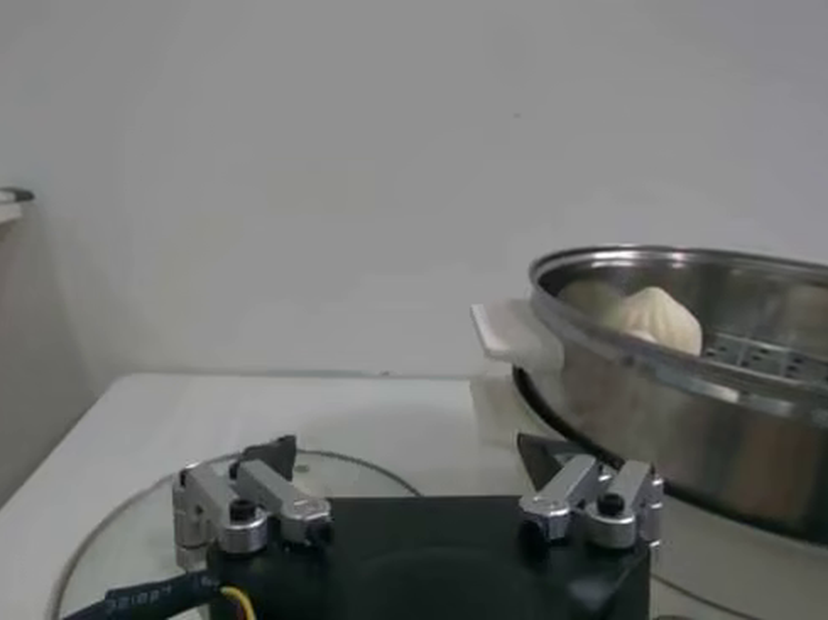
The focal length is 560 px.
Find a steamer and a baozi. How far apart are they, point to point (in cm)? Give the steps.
Steamer: at (678, 404), depth ≈ 25.9 cm
Baozi: at (659, 316), depth ≈ 42.0 cm
Difference across the image ≈ 8.5 cm
Depth difference = 42.0 - 25.9 = 16.1 cm
Straight-line distance = √(difference across the image² + depth difference²) = √(8.5² + 16.1²) = 18.2 cm
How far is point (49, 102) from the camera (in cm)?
60.8
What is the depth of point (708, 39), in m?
0.60
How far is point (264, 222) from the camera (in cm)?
65.8
